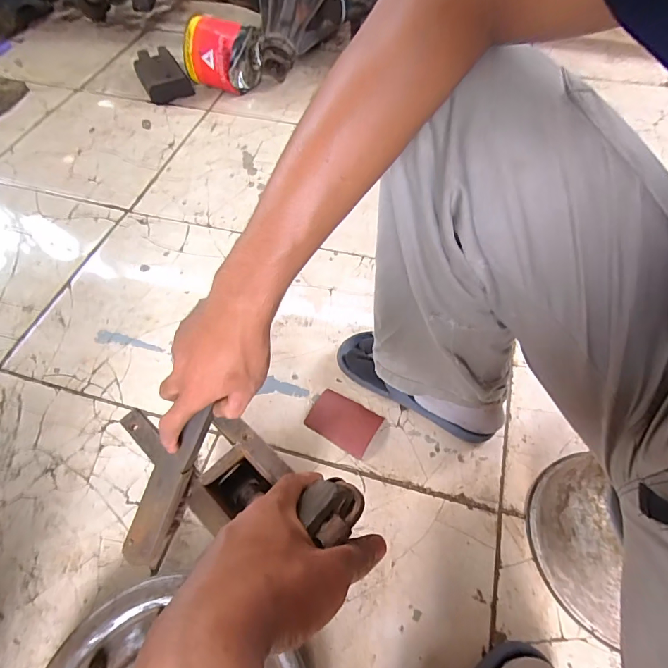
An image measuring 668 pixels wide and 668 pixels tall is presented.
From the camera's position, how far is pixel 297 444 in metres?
0.603

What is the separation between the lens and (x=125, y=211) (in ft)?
2.889

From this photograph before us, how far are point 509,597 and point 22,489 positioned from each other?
65.7 centimetres

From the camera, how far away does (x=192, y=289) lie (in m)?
0.766

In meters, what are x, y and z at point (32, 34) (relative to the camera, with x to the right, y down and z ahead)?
(-0.886, -0.878, 1.207)

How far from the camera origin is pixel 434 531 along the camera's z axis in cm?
53.3

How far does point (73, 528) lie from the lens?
53.9cm

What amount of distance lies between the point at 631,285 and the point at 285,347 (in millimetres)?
492

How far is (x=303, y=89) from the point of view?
1.167m

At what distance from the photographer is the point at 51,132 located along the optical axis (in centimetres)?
98.2

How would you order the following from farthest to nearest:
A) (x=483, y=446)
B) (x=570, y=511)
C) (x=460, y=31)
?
1. (x=483, y=446)
2. (x=570, y=511)
3. (x=460, y=31)

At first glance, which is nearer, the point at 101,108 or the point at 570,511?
the point at 570,511

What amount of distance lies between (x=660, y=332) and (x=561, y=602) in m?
0.366

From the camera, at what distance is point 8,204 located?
88.0 centimetres

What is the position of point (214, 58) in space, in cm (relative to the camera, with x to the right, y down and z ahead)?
(-29.1, -67.1, 100.7)

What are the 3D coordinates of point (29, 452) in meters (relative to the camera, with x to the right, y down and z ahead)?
(-0.448, 0.174, 0.599)

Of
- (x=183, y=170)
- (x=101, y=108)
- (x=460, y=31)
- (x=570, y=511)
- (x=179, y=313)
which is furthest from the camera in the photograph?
(x=101, y=108)

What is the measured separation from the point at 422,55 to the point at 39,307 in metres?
0.785

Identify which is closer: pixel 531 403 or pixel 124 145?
pixel 531 403

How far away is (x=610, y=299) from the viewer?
305 mm

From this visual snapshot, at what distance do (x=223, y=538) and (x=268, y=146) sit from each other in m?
0.987

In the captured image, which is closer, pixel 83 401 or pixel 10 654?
pixel 10 654

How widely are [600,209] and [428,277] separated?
133 millimetres
